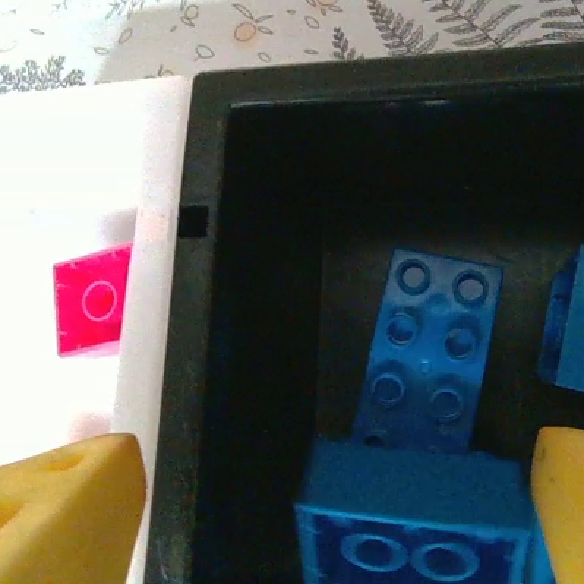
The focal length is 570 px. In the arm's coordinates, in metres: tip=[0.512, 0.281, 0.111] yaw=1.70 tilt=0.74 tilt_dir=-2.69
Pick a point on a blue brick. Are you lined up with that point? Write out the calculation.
Blue brick: at (416, 536)
Spot straight below the gripper: (402, 432)
Offset right in the image ≈ 0.008 m
Offset up in the image ≈ -0.019 m
Image right, in the arm's axes = (cos(yaw), sin(yaw)) = (cos(1.70), sin(1.70)) = (-0.129, 0.992)
Image up, in the arm's axes = (-sin(yaw), cos(yaw)) = (-0.992, -0.129)
Move = offset right × image right + offset up × image up = 0.008 × (-0.129, 0.992) + (-0.019) × (-0.992, -0.129) = (0.018, 0.010) m
New position = tip + move = (0.512, 0.281) + (0.018, 0.010) = (0.530, 0.291) m
Length of the move = √(0.018² + 0.010²) = 0.021 m
Lined up (within 0.02 m)? 0.021 ≥ 0.02, so no
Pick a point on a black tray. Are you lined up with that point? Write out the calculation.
Black tray: at (204, 331)
Spot straight below the gripper: (402, 432)
Offset right in the image ≈ -0.029 m
Offset up in the image ≈ 0.022 m
Image right, in the arm's axes = (cos(yaw), sin(yaw)) = (cos(1.70), sin(1.70)) = (-0.129, 0.992)
Image up, in the arm's axes = (-sin(yaw), cos(yaw)) = (-0.992, -0.129)
Move = offset right × image right + offset up × image up = -0.029 × (-0.129, 0.992) + 0.022 × (-0.992, -0.129) = (-0.018, -0.032) m
New position = tip + move = (0.512, 0.281) + (-0.018, -0.032) = (0.494, 0.249) m
Length of the move = √((-0.018)² + (-0.032)²) = 0.037 m
Lined up (within 0.02 m)? 0.037 ≥ 0.02, so no
